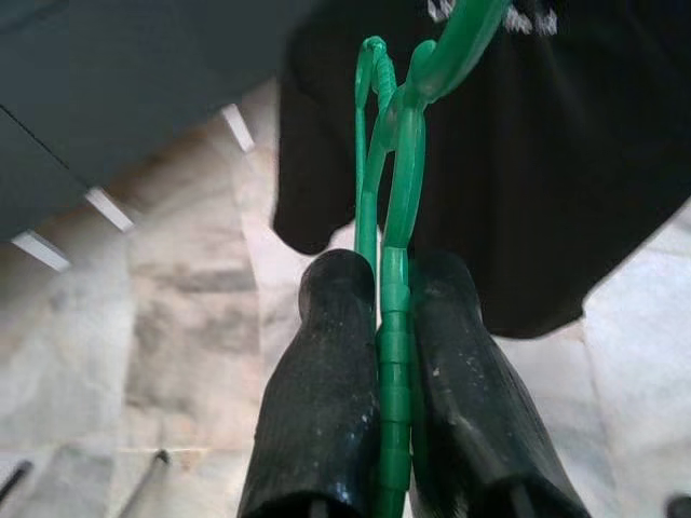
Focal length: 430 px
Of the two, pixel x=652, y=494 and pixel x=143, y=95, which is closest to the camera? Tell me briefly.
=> Pixel x=652, y=494 is closer.
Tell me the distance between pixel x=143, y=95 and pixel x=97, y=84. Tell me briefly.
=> About 0.083 meters, straight-line.
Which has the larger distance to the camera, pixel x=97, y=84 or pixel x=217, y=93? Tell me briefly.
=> Pixel x=217, y=93 is farther.
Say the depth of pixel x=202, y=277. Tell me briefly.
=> Maybe 1.013 meters.
